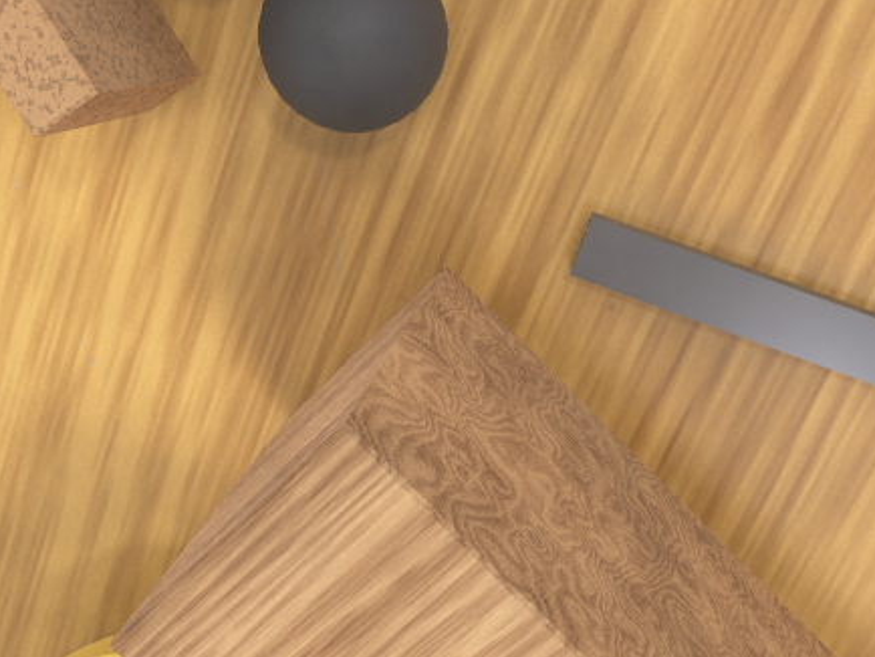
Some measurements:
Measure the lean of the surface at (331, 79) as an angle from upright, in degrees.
~67°.

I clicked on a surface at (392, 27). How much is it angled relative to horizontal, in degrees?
~36°.

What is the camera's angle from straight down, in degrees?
~18°.

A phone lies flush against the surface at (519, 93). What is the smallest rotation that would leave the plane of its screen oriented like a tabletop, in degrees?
~0°.

